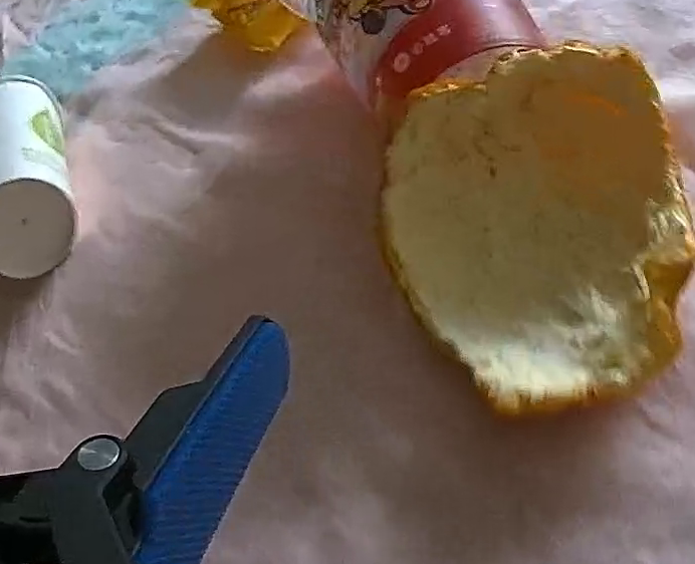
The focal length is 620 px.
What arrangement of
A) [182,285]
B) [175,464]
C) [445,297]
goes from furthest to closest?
[182,285], [445,297], [175,464]

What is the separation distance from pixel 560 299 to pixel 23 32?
1.801 feet

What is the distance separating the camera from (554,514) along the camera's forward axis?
14.1 centimetres

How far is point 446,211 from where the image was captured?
162 millimetres

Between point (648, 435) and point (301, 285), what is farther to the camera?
point (301, 285)

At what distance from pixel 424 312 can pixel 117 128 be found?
8.67 inches

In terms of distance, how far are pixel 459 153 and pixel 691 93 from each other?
93 millimetres

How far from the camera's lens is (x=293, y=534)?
0.167 m

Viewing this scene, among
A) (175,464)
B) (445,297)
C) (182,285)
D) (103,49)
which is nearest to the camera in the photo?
(175,464)

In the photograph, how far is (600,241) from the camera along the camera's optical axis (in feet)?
0.503

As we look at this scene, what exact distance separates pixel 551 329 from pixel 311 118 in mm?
139

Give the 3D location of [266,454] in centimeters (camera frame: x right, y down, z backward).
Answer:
(-2.6, 5.2, -18.3)

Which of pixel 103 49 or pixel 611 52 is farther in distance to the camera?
pixel 103 49

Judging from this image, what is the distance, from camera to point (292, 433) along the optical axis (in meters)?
0.183

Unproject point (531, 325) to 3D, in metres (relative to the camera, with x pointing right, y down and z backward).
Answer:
(0.047, 0.012, -0.157)

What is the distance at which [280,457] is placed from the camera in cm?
18.0

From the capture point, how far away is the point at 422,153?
158mm

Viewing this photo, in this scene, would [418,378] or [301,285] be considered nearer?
[418,378]

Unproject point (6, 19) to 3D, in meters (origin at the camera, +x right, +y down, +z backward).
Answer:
(-0.373, -0.234, -0.533)

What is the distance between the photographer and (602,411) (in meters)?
0.147

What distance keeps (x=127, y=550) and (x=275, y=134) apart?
0.205 metres

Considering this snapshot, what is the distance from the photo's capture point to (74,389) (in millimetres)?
230

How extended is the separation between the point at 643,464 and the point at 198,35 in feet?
1.005
